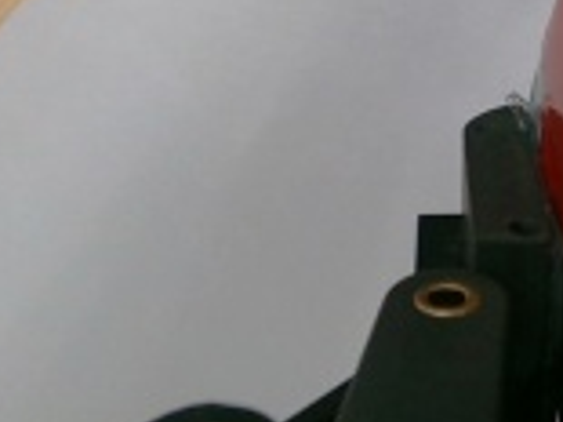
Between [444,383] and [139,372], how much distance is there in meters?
0.274

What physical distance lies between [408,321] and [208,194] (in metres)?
0.290

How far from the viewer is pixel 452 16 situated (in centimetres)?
36.8

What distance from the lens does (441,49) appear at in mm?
360

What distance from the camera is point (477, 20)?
36.1 cm

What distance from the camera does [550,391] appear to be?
8.3cm

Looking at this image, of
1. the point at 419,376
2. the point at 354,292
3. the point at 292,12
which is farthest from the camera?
the point at 292,12

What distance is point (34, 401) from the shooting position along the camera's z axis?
1.098 feet

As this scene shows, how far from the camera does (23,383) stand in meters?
0.340

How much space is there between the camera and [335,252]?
1.063 ft

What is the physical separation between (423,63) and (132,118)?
140 millimetres

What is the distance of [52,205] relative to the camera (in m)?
0.382

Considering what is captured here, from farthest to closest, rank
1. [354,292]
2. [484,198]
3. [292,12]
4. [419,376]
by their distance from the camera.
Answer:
[292,12] → [354,292] → [484,198] → [419,376]

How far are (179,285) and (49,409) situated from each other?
6.4 centimetres

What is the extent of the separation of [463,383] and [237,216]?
0.938ft

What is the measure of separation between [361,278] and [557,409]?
231mm

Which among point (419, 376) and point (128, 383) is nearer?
point (419, 376)

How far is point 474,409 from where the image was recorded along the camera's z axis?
0.061 meters

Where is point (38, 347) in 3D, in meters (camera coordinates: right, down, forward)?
(-0.093, 0.053, 0.347)

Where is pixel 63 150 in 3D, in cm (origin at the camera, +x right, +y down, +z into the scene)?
(-9.9, -2.9, 39.7)

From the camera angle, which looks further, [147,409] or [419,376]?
[147,409]

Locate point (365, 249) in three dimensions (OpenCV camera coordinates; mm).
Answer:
(34, 15, 321)
